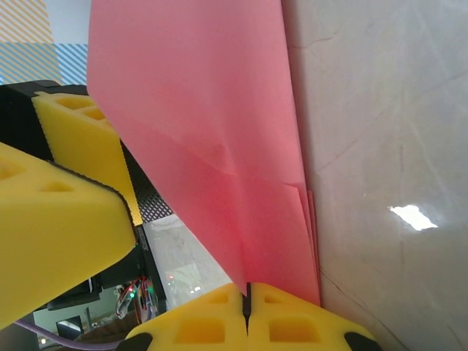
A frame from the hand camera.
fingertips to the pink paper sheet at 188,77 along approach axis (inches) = 1.2
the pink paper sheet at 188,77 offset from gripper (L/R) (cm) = 1.8 to the left
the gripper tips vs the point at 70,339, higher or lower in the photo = higher
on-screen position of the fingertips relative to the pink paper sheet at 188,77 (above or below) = below
